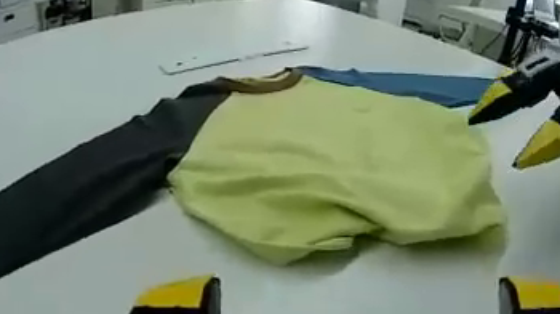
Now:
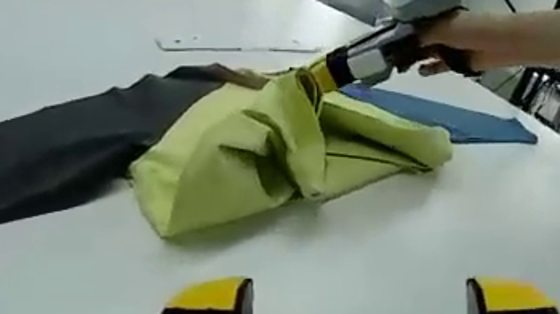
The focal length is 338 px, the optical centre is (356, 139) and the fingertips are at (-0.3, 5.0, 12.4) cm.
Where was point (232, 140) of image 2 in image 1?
[250, 141]
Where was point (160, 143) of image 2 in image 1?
[189, 153]
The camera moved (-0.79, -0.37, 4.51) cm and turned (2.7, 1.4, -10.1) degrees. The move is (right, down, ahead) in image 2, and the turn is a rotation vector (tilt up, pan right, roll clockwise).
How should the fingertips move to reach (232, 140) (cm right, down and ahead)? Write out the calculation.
Match in image 1: (250, 141)
Lens distortion: too large to triangulate
Depth ≈ 18.1 cm
Right of the camera ≈ -6.9 cm
Down from the camera ≈ 0.0 cm
Offset = (right, down, depth) − fingertips = (-6.9, 0.0, 18.1) − (-0.3, 5.0, 12.4) = (-6.6, -5.0, 5.7) cm
Would the fingertips close on that exact spot? no
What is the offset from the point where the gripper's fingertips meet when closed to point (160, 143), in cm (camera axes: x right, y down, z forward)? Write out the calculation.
Match in image 1: (189, 153)
Lens distortion: too large to triangulate
Depth ≈ 23.1 cm
Right of the camera ≈ -15.2 cm
Down from the camera ≈ 0.3 cm
Offset = (right, down, depth) − fingertips = (-15.2, 0.3, 23.1) − (-0.3, 5.0, 12.4) = (-14.9, -4.7, 10.7) cm
Would the fingertips close on that exact spot? no
